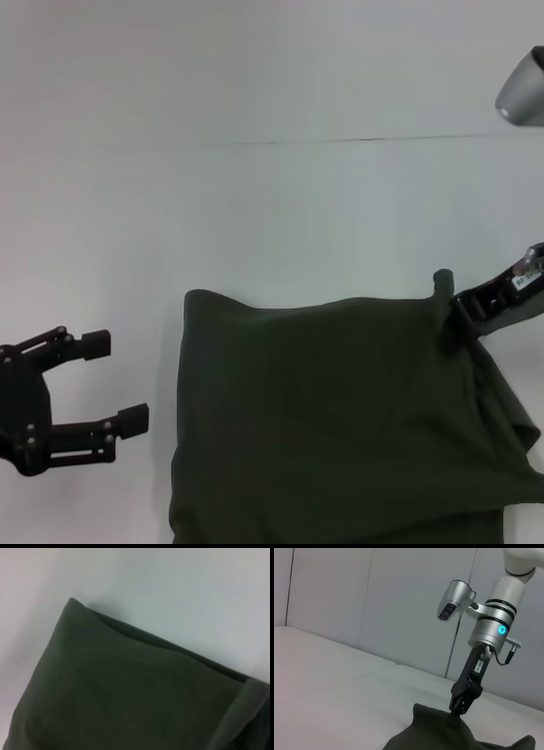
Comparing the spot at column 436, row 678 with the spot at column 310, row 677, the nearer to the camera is the spot at column 310, row 677.
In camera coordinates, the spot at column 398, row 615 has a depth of 89.5 cm.
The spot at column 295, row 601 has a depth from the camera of 107.6 cm.
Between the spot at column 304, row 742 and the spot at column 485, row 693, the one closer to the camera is the spot at column 304, row 742.
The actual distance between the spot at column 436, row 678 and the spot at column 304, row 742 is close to 51.4 cm.
